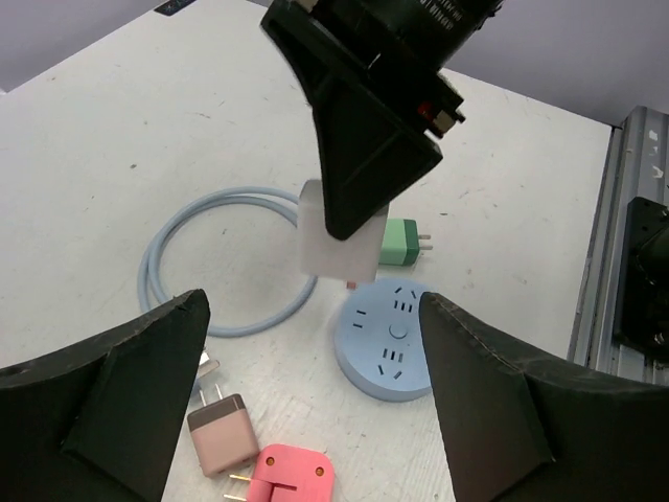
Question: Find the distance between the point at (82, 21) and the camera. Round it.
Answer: 58 cm.

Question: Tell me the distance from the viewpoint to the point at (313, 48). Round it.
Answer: 17 cm.

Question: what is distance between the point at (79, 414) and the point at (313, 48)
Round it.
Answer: 15 cm.

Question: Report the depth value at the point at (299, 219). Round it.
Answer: 24 cm.

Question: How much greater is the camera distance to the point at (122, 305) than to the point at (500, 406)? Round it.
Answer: 28 cm.

